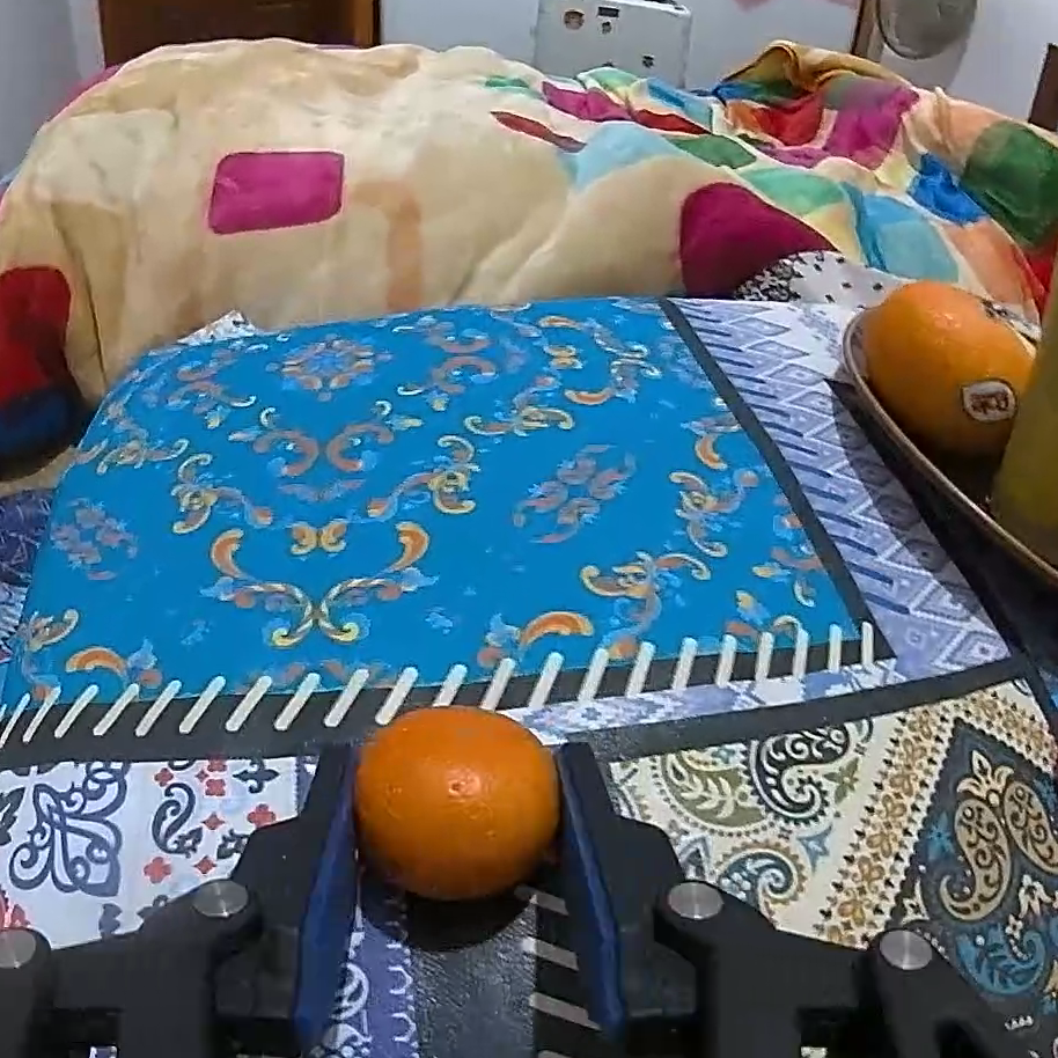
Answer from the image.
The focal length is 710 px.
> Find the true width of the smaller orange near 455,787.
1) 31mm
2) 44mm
1
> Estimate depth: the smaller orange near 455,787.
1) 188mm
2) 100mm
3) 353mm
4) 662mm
2
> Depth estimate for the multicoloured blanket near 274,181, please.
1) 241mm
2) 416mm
2
